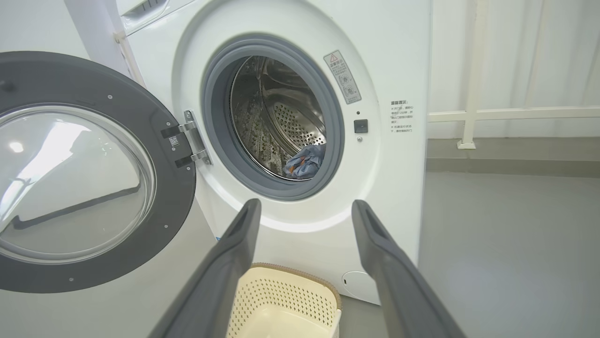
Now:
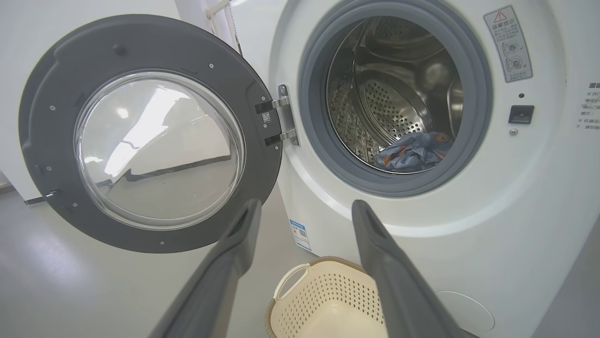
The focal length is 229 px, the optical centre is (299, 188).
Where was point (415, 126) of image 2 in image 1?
[319, 140]
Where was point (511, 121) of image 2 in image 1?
[356, 131]
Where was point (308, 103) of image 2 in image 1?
[213, 126]
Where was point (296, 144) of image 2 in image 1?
[209, 164]
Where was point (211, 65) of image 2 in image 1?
[109, 97]
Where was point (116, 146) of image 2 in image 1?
[8, 185]
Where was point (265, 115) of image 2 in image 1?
[172, 139]
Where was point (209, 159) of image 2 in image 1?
[115, 186]
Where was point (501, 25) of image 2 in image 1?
[335, 63]
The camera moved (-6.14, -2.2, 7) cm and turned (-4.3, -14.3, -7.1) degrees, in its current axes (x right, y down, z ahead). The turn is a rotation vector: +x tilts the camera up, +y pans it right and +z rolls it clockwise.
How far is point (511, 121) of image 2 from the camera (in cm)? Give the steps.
Match in image 1: (356, 131)
Lens distortion: too large to triangulate
Depth: about 27.4 cm
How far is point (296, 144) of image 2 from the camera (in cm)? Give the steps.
Match in image 1: (209, 164)
Lens distortion: small
Corrected for the turn = (209, 164) rotated by (4.3, 14.3, 7.1) degrees = (274, 141)
Parallax in x = 274 - 296 = -22 px
Pixels from centre = 274 - 299 = -25 px
Depth = (focal length * move right - pixels from centre * move ahead) / parallax = (229 * (-6.14) - (-25) * 7) / (-22) = (-1406.06 - (-175)) / (-22) = -1231.06 / (-22) = 56.0 cm
